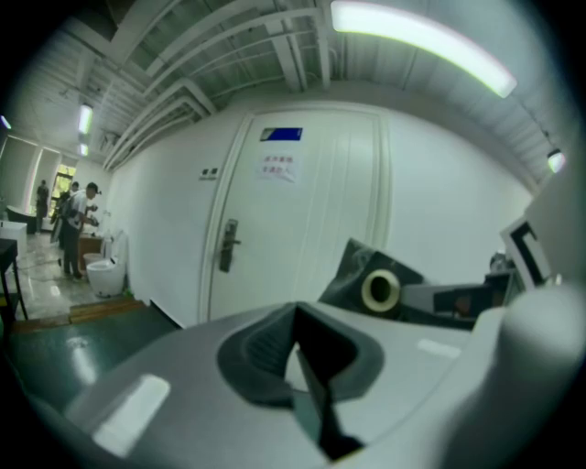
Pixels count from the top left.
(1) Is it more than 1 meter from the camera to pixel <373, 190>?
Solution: No.
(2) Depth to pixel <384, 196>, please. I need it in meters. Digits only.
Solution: 0.701
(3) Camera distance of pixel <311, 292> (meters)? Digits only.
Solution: 0.742
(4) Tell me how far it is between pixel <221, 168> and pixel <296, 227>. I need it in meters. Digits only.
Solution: 0.800
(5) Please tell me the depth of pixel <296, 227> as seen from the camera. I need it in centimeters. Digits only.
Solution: 78.9
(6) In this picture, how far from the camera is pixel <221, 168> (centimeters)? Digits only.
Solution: 98.2
